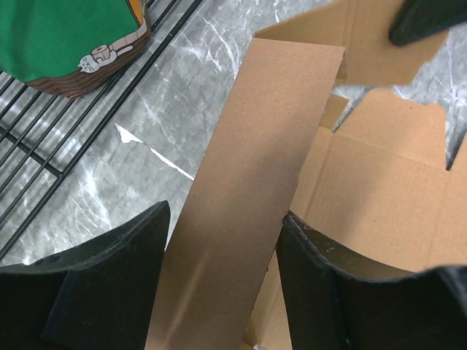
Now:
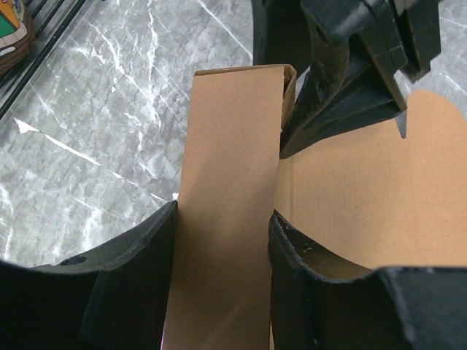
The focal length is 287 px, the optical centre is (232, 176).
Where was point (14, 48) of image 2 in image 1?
[131, 47]
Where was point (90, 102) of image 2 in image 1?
[202, 115]
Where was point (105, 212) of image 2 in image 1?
hidden
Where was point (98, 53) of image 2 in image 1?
[214, 57]
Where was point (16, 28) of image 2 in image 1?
[139, 24]
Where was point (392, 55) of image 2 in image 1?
out of view
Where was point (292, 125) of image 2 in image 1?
moved
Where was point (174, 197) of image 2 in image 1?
hidden
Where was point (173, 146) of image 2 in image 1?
hidden
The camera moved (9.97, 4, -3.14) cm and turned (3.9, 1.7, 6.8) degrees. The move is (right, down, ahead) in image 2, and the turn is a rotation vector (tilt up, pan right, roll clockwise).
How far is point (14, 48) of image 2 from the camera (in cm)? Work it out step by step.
Same point in image 1: (131, 47)
Lens distortion: small
Corrected for the turn = (131, 47) rotated by (-3.9, -1.7, -6.8) degrees = (111, 81)
Disparity in x = 111 - 14 = 97 px
Pixels from centre = 111 - 232 = -121 px
Depth = (focal length · move right - pixels from centre · move ahead) / disparity = (287 · 9.97 - (-121) · (-3.14)) / 97 = (2861.39 - 379.94) / 97 = 2481.45 / 97 = 25.6 cm
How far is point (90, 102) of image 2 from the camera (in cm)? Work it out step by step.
Same point in image 1: (202, 115)
Lens distortion: small
Corrected for the turn = (202, 115) rotated by (-3.9, -1.7, -6.8) degrees = (188, 139)
Disparity in x = 188 - 90 = 98 px
Pixels from centre = 188 - 232 = -44 px
Depth = (focal length · move right - pixels from centre · move ahead) / disparity = (287 · 9.97 - (-44) · (-3.14)) / 98 = (2861.39 - 138.16) / 98 = 2723.23 / 98 = 27.8 cm
